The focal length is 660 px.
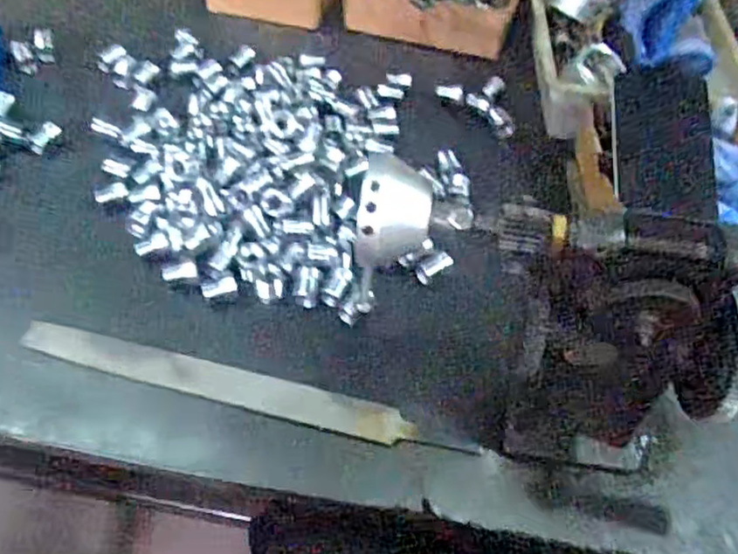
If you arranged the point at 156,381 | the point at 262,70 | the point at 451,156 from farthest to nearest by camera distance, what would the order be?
the point at 262,70, the point at 451,156, the point at 156,381

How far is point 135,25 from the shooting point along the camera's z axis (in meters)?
0.642

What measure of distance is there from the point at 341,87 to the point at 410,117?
0.072 meters

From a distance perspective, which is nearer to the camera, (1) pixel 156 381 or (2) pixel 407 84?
(1) pixel 156 381

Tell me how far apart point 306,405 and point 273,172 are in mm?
169

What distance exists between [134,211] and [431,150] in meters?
0.243

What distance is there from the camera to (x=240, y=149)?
51.7cm

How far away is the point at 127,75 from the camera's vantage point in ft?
1.960

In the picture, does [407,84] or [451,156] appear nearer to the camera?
[451,156]

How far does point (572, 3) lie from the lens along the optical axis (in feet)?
2.071

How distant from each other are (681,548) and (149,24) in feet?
2.051

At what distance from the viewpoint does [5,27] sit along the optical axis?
61.6 cm

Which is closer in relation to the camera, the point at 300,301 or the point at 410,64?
the point at 300,301

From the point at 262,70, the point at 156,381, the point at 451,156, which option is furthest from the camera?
the point at 262,70

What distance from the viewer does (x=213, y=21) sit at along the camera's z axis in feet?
2.148

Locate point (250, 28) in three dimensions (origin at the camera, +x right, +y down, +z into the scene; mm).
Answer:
(-117, -245, 652)

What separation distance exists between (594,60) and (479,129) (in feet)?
0.362

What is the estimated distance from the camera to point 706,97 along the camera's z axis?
53.3 cm

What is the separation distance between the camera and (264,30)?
65.2 centimetres

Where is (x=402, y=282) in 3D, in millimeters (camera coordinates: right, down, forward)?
(24, 4, 476)

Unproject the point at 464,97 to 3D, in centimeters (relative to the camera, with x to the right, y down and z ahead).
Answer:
(8.7, -16.5, 60.5)

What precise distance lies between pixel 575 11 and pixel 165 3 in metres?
0.403

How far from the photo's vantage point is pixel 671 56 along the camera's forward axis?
0.559 metres
